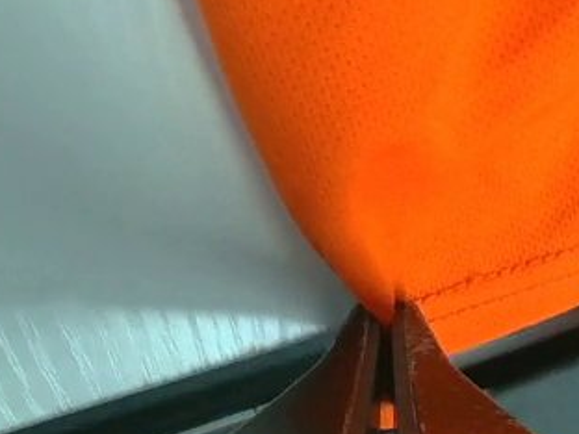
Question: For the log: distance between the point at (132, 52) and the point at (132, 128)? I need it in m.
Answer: 0.012 meters.

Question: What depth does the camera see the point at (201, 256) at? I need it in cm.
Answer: 12.8 centimeters.

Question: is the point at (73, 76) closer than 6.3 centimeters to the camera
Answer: Nope.

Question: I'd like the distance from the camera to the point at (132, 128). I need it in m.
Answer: 0.111 meters.

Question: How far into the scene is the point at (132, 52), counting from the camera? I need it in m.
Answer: 0.105 meters.

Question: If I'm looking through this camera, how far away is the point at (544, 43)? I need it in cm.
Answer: 12.0 centimeters.

